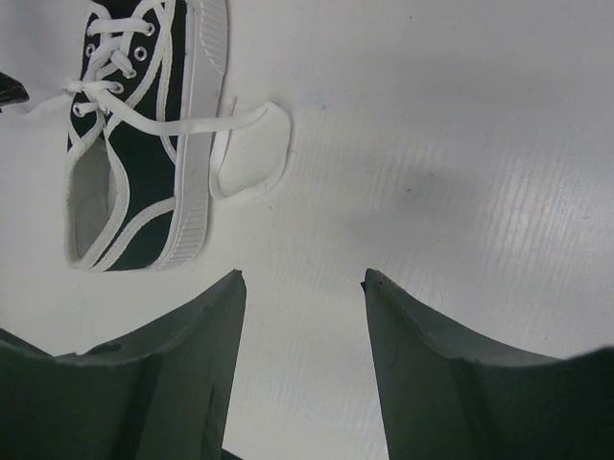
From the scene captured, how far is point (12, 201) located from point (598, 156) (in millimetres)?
499

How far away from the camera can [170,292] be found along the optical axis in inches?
12.73

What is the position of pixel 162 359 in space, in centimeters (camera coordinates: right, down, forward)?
(-2.6, 2.2, 6.6)

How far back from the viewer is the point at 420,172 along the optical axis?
0.750 ft

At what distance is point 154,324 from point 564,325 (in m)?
0.222

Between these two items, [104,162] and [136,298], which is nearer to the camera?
[104,162]

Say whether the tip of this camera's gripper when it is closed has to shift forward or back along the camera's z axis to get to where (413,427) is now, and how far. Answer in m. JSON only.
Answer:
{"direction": "back", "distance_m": 0.066}

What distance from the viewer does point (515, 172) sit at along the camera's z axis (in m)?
0.209

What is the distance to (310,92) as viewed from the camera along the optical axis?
0.810 ft

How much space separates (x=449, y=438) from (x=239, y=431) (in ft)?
0.979

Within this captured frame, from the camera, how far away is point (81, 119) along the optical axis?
231 mm

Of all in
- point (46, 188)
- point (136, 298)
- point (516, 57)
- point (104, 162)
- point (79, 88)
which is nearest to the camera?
point (516, 57)

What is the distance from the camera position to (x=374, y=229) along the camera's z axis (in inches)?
9.67

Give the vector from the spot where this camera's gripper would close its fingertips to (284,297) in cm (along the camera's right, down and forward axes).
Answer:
(-1.6, 2.9, 13.1)

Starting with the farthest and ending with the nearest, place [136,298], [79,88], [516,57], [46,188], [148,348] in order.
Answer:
[46,188] > [136,298] > [79,88] > [516,57] > [148,348]

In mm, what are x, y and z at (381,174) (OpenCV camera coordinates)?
(47, -38, 238)

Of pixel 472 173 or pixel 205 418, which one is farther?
pixel 472 173

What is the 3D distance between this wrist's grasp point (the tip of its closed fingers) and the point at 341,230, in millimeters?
110

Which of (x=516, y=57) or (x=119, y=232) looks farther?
(x=119, y=232)

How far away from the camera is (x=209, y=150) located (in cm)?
27.8

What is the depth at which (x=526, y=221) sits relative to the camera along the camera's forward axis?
0.692 feet

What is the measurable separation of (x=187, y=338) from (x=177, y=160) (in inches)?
7.59

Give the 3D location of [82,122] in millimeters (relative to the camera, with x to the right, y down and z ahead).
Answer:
(-141, -71, 232)

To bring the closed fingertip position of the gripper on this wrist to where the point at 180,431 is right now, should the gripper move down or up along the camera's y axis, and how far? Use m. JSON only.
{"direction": "down", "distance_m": 0.022}

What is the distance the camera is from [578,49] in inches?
7.46

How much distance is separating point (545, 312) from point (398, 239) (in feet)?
0.307

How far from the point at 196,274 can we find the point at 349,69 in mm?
196
